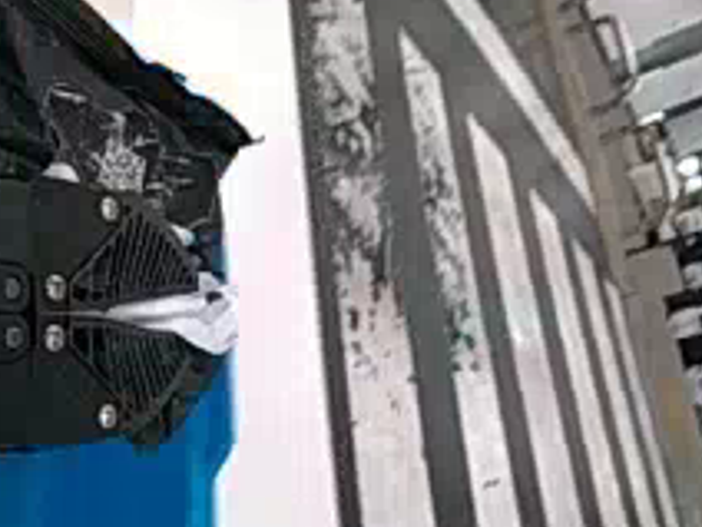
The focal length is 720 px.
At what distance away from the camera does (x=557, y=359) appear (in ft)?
12.93

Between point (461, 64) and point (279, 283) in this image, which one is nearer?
point (279, 283)

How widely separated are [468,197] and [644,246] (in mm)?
4153

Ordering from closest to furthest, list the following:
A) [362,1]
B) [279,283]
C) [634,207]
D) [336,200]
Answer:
[279,283] < [336,200] < [362,1] < [634,207]

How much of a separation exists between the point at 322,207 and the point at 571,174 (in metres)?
4.38

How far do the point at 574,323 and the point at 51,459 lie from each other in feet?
15.12

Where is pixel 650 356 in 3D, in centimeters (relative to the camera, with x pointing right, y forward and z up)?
(280.9, 645.7, -86.7)

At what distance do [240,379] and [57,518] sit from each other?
0.467 feet

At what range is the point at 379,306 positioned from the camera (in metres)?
2.28

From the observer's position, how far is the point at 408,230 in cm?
270.9

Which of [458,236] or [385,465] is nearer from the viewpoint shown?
[385,465]

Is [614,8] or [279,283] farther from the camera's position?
[614,8]

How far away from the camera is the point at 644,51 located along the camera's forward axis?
7.20m

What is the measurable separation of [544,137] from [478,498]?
3.81 meters

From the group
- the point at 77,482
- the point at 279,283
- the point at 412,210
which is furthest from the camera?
the point at 412,210

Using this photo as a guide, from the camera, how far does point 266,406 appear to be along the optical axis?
41.2 cm

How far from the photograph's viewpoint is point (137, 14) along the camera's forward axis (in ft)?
1.45

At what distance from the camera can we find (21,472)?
0.895 feet

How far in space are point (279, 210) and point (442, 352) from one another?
2.16 m

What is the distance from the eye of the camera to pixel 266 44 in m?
0.57

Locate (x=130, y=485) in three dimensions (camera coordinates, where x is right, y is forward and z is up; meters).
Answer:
(-0.079, 0.264, -0.081)

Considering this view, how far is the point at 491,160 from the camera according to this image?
13.414 ft

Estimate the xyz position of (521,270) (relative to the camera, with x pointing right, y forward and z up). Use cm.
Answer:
(94.4, 390.3, -3.8)
